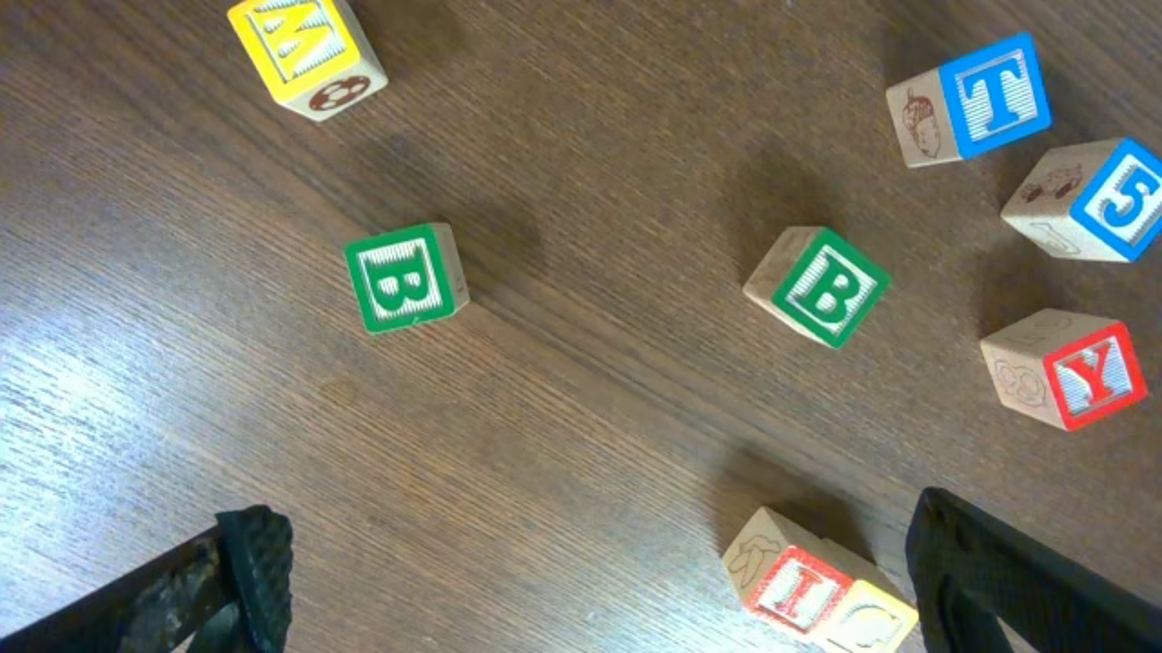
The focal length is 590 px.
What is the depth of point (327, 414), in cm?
22.6
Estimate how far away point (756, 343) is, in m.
0.226
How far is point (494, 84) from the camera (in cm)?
20.7
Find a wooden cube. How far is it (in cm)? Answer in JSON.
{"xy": [1059, 356], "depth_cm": 19.9}
